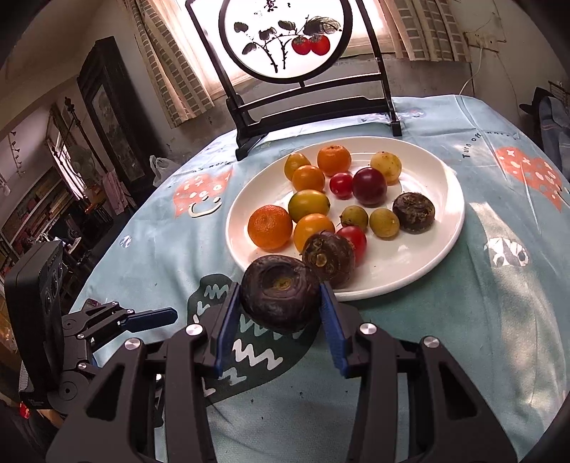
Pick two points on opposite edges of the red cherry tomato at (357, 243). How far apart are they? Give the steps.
Physical size ≈ 2.7 cm
Edge pixels: (346, 226), (364, 254)
Size in the image = √((364 − 346)² + (254 − 226)²) = 33 px
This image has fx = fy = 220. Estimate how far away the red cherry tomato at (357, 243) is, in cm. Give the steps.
Distance = focal length × physical size ÷ size in the image = 220 × 2.7 ÷ 33 = 18.0 cm
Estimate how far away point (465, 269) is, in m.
0.131
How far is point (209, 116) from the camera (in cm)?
117.0
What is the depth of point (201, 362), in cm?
6.0
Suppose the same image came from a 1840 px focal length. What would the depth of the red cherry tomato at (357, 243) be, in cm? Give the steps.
Distance = focal length × physical size ÷ size in the image = 1840 × 2.7 ÷ 33 = 150.5 cm
